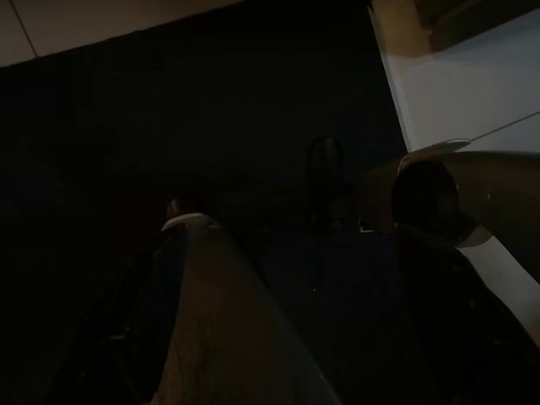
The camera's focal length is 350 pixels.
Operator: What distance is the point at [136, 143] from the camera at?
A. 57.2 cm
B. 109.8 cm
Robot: A. 57.2 cm
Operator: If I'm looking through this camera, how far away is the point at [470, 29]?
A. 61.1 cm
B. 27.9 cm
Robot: A. 61.1 cm
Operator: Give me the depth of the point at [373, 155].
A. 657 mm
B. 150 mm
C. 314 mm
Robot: A. 657 mm
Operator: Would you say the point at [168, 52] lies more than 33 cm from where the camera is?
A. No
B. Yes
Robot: B. Yes
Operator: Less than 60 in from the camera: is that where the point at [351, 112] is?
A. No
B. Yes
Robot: B. Yes
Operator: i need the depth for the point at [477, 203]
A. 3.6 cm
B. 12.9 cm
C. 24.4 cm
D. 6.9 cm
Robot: C. 24.4 cm
